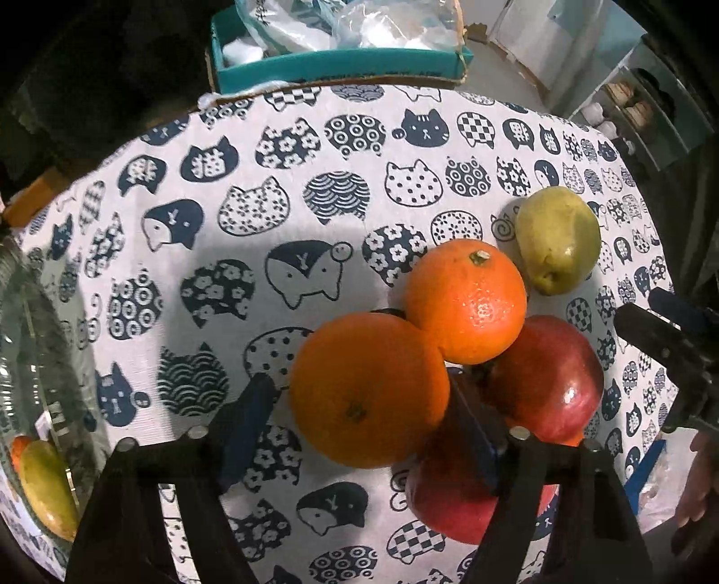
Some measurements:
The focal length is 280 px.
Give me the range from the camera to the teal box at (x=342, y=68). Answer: About 23.7 cm from the camera.
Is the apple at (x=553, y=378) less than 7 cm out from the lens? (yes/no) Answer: No.
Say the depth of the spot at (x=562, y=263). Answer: The camera is 13.2 cm from the spot at (x=562, y=263).
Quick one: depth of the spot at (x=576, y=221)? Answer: Roughly 12.5 cm.
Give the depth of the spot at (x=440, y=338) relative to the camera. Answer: 11.5 cm or so.
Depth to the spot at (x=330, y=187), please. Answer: Around 15.7 cm.
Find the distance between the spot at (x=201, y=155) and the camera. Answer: The camera is 13.8 cm from the spot at (x=201, y=155).
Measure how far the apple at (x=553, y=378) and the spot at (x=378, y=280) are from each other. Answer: Approximately 10.6 cm.
